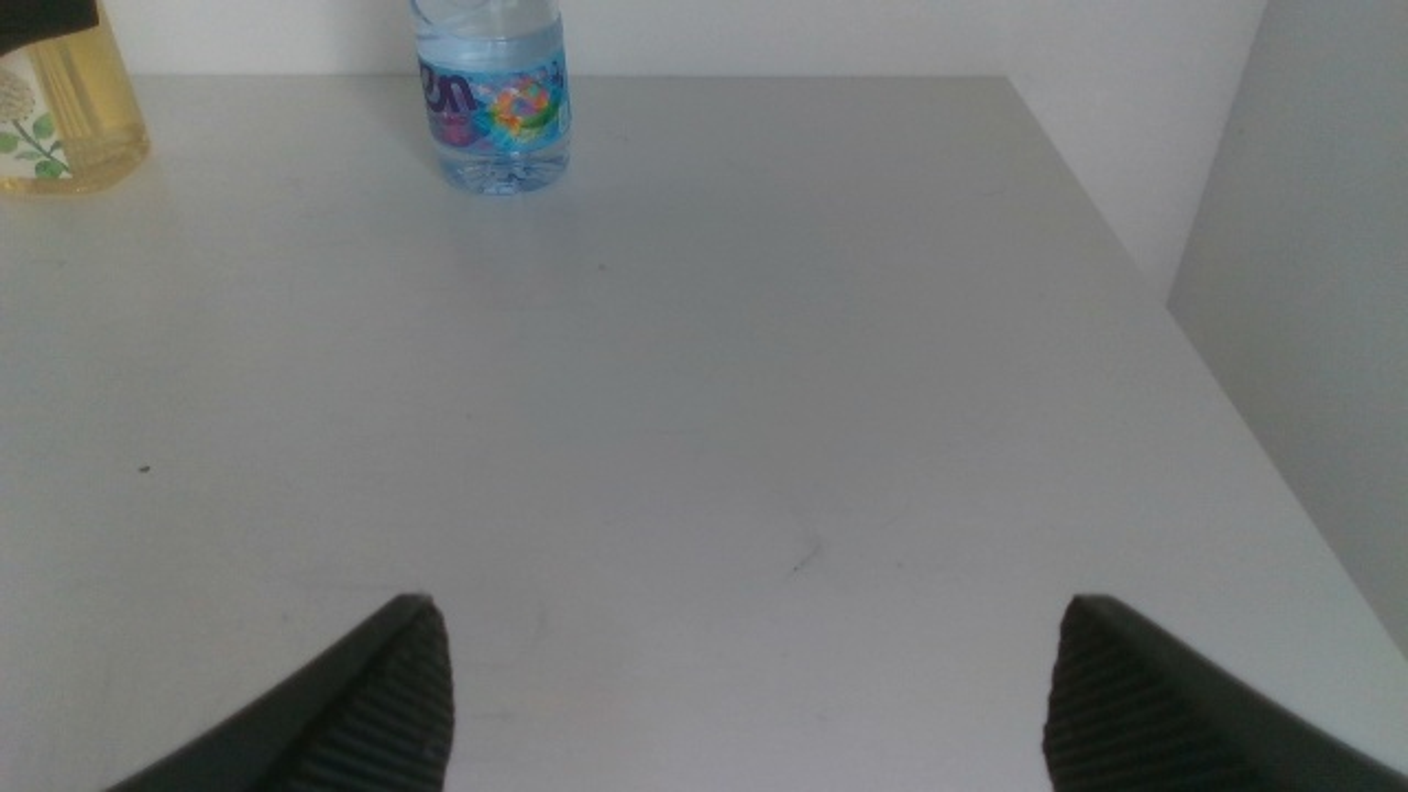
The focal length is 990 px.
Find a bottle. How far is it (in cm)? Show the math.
Position in the image: (491, 53)
Edge pixels: (424, 101), (567, 86)
Size in pixels = √((567 − 424)² + (101 − 86)²) = 144 px
Actual size ≈ 6.5 cm
Distance = focal length × actual size / size in pixels = 990 × 6.5 / 144 = 44.7 cm
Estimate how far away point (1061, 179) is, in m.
0.508
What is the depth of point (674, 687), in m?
0.259
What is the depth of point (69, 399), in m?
0.349
